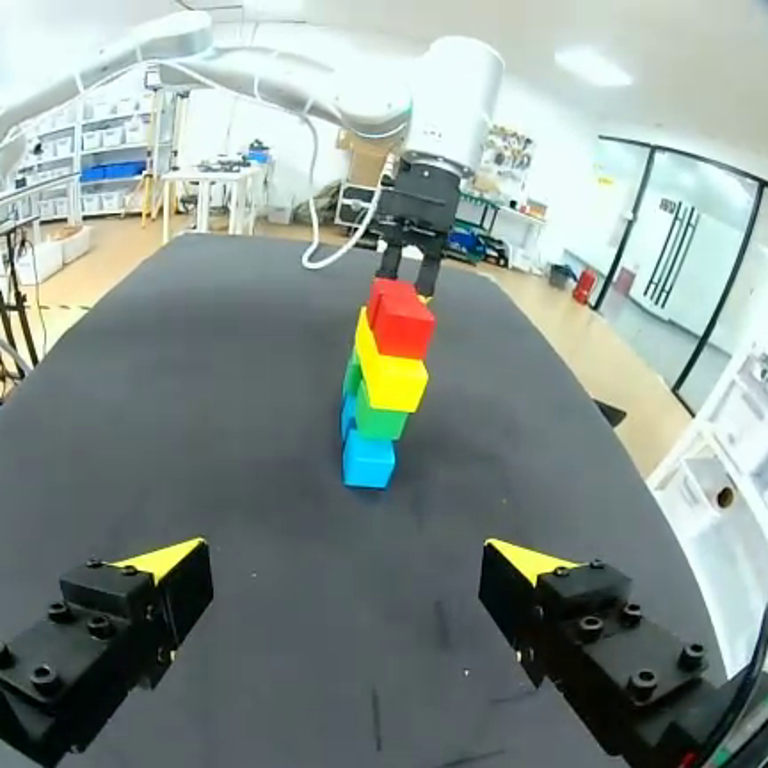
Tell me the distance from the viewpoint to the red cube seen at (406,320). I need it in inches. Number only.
8.9

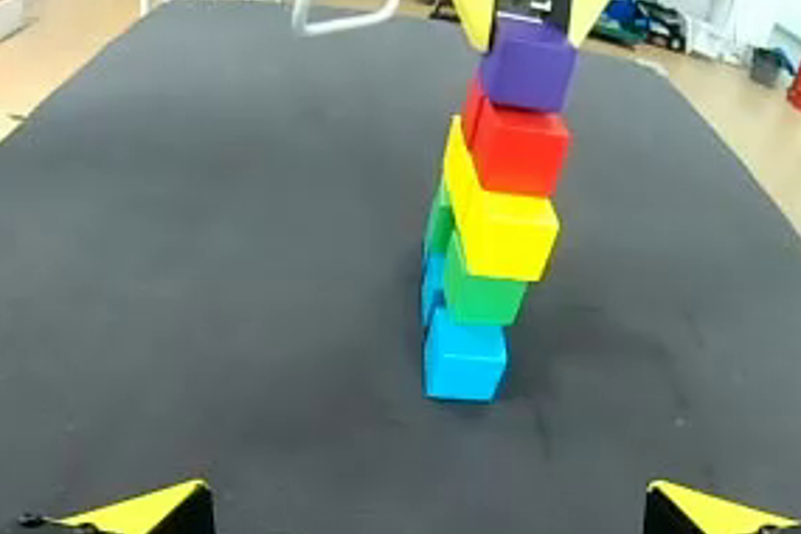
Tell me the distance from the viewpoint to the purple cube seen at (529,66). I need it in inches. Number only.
8.7

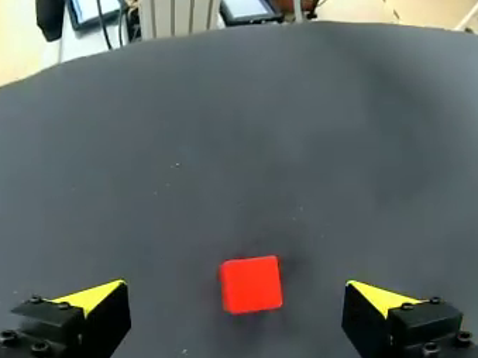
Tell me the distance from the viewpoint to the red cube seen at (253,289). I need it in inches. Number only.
6.4

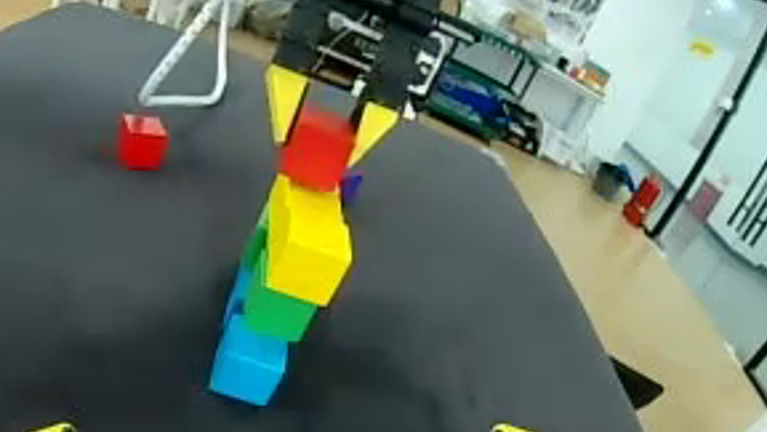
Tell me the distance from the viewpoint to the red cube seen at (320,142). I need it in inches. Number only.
11.0

